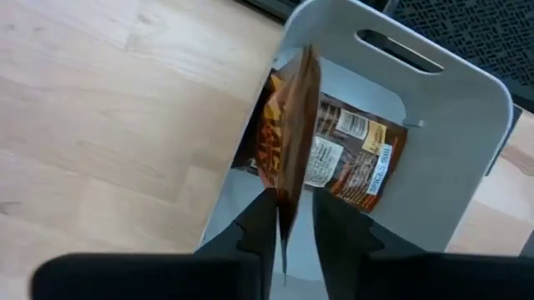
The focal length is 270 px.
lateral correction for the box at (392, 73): Right.
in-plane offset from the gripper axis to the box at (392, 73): Right by 7 cm, up by 4 cm.
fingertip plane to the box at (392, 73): 10 cm.
